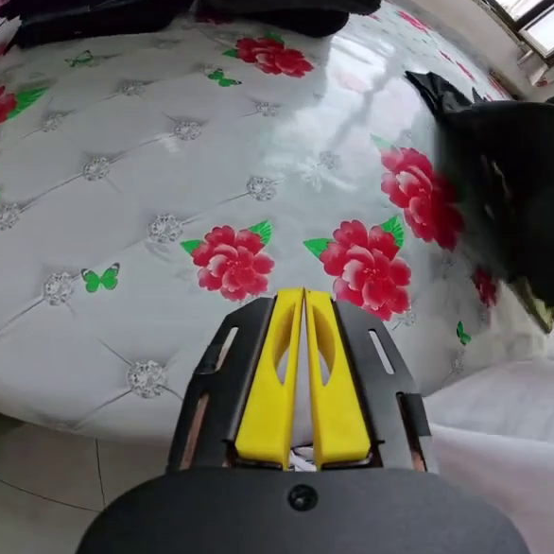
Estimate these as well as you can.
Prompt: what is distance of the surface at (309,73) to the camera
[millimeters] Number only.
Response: 408

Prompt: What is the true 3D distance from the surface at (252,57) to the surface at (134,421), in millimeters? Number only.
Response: 542

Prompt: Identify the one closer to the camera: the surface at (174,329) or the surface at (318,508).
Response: surface at (318,508)

